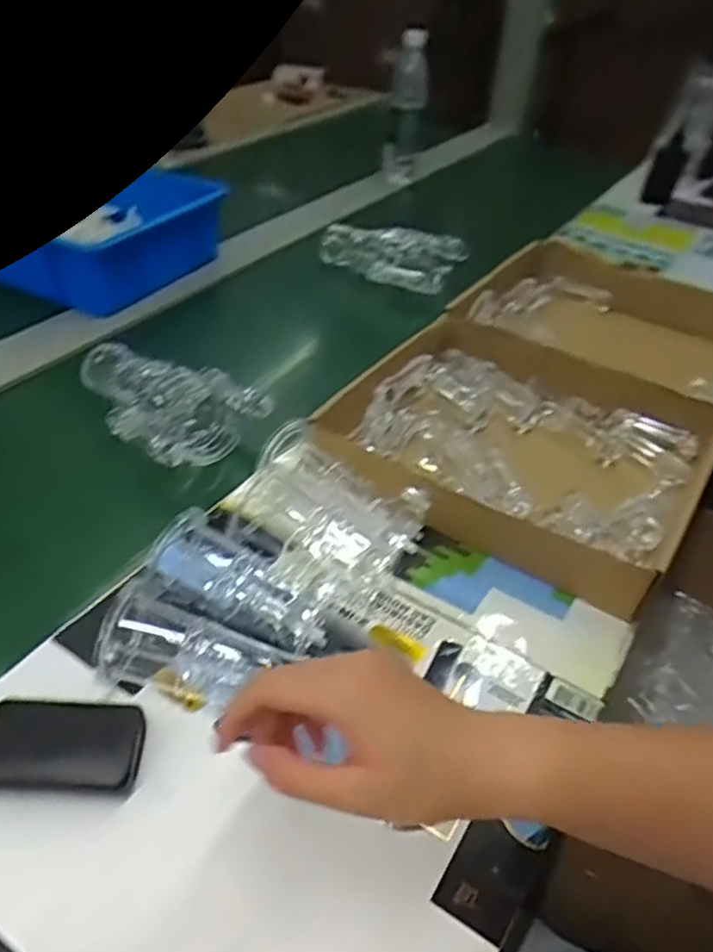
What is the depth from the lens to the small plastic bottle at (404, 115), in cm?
123.7
